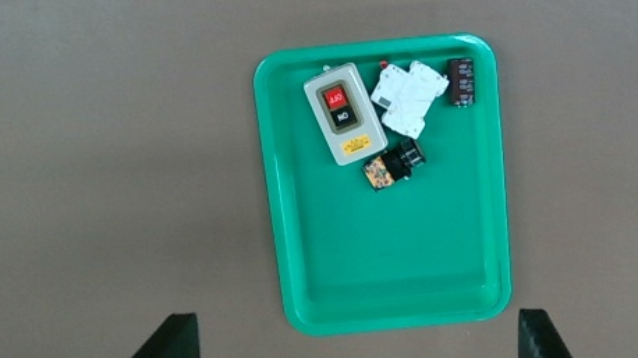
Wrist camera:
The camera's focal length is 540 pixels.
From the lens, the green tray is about 650 mm away.
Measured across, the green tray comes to 267 mm.
